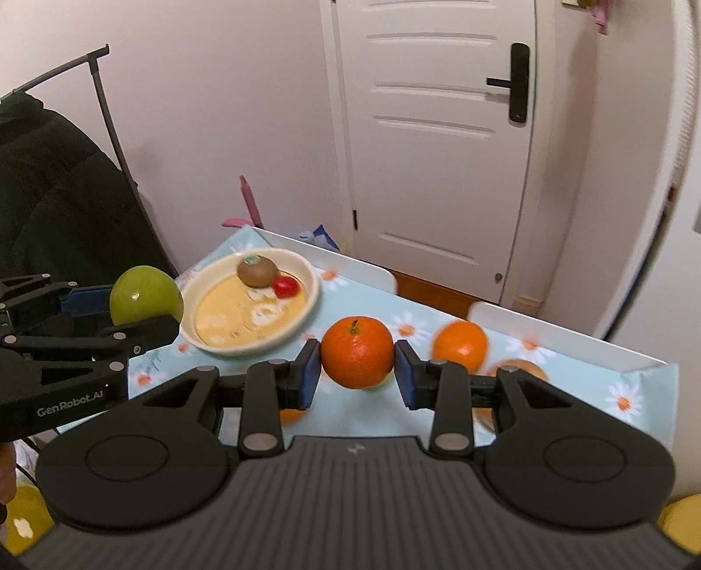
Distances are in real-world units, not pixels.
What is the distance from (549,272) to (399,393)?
1.141m

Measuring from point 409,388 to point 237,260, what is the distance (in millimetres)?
440

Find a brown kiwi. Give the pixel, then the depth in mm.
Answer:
(257, 272), 444 mm

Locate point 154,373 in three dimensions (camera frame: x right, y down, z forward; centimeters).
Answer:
(-25.9, 13.5, 34.9)

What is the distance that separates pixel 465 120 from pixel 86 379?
47.76 inches

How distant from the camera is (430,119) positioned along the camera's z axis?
111.1cm

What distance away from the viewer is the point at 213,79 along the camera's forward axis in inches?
31.35

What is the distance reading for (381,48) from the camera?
103.0 cm

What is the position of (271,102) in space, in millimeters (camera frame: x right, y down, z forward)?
(-293, -589, 1023)

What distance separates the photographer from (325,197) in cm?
146.3

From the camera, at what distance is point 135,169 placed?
0.697m

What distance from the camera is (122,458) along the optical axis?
42 millimetres

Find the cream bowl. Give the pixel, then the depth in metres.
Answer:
[302,267], 0.454 metres

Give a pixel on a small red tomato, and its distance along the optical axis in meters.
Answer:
[286,285], 0.430 meters

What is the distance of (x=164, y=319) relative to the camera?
0.531 ft

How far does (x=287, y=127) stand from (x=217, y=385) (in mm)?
1209

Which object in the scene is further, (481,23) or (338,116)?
(338,116)

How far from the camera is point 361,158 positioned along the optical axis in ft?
4.523

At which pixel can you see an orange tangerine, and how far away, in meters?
[357, 353], 0.127 meters

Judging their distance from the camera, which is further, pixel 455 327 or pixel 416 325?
pixel 416 325

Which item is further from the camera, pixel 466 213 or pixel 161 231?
pixel 466 213

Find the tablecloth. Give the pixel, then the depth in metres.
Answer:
(350, 293), 0.443 metres
